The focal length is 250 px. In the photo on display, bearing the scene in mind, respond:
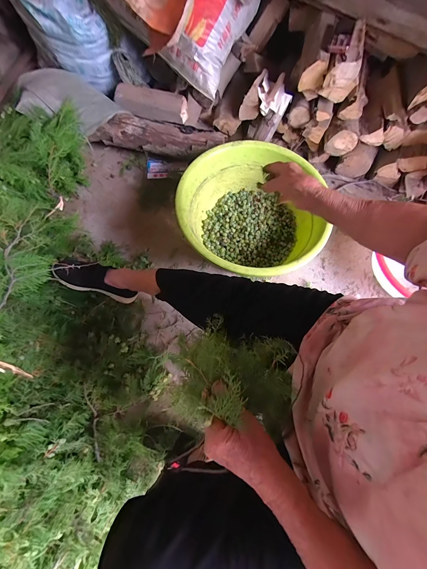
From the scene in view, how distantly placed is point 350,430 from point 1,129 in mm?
1247

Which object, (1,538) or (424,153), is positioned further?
(424,153)

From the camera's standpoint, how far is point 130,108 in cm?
93.5

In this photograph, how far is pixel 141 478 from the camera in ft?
1.972

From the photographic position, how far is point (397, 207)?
1.139ft

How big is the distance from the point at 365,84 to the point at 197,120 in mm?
592

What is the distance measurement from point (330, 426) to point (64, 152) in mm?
1060

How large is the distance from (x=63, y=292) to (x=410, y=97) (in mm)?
1268

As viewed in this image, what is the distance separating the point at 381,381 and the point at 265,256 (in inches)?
25.41

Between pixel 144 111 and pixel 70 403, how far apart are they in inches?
39.00

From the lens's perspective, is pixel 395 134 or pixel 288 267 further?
pixel 395 134

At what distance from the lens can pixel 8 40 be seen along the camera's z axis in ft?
3.279

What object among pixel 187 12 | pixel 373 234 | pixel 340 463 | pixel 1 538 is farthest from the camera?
pixel 187 12

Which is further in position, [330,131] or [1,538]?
[330,131]

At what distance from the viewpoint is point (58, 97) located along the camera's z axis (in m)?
0.867

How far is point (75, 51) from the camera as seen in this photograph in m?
0.850

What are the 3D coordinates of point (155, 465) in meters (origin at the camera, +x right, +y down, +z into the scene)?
(-0.140, 0.441, 0.614)

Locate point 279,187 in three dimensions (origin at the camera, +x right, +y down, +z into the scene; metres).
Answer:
(0.117, -0.169, 0.436)

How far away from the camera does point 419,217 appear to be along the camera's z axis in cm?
33.3

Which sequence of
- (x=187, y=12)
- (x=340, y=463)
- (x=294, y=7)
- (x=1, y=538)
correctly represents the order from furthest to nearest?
(x=294, y=7) → (x=187, y=12) → (x=1, y=538) → (x=340, y=463)

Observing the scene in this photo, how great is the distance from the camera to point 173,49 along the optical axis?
0.751 meters

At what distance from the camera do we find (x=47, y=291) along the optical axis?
685 mm

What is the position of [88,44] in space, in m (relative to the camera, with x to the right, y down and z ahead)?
(-0.401, -0.771, 0.826)
